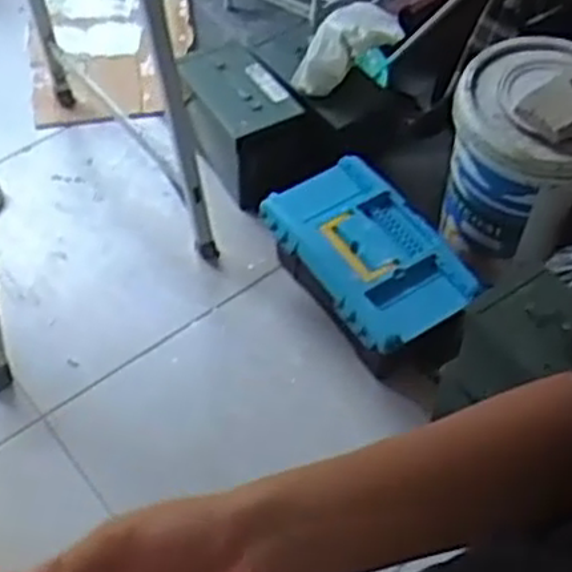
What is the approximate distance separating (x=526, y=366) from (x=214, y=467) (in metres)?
0.568

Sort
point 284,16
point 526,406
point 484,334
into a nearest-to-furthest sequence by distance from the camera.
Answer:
point 526,406
point 484,334
point 284,16

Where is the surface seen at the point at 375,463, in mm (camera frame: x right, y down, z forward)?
(44, 87, 447)

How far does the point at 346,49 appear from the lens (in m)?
1.716

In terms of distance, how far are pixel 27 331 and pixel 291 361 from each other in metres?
0.515

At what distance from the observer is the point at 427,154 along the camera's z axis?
1951 millimetres

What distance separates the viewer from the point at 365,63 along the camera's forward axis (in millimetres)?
1901

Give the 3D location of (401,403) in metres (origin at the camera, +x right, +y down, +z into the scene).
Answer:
(0.212, 0.217, 1.674)

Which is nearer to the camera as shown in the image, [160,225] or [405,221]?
[405,221]

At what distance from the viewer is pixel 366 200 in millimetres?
1685

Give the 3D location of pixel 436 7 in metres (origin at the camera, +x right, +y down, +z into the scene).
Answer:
(0.301, -0.555, 1.828)

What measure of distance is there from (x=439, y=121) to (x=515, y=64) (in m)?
0.277

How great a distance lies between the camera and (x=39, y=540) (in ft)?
4.820

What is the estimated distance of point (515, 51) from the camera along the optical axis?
5.217ft

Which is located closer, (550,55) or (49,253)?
(550,55)

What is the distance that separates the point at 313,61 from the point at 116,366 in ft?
2.239

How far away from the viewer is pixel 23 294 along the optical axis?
1.787 metres

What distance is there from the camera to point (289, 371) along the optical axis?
5.408 ft

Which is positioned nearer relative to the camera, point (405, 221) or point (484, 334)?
point (484, 334)

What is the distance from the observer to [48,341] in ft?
5.631

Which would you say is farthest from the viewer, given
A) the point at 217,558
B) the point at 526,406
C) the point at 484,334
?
the point at 484,334

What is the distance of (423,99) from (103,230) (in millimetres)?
775

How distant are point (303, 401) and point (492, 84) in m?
0.635
